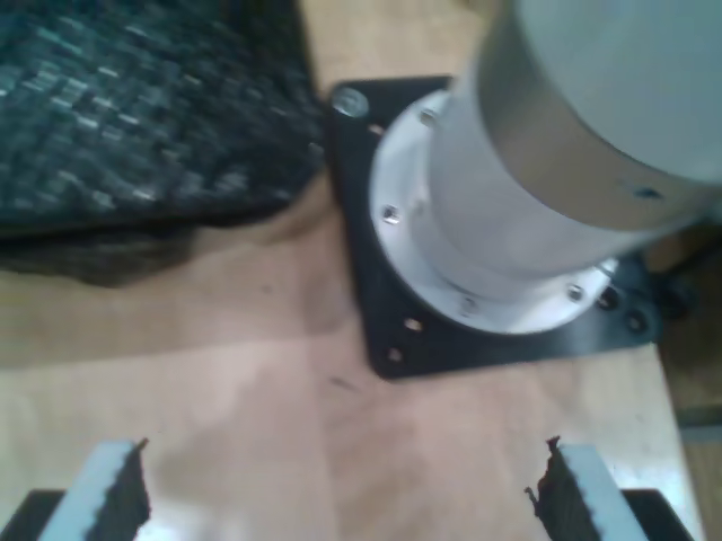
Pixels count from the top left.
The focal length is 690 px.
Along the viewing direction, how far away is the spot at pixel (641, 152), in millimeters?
About 164 millimeters.
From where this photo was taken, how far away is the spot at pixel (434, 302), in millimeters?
Somewhere near 305 millimeters.
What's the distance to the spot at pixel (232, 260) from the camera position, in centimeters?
Estimated at 31.7 centimeters.
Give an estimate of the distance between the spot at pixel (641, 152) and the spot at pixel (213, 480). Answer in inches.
They're about 8.5 inches apart.
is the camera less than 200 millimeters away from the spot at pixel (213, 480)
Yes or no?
No.
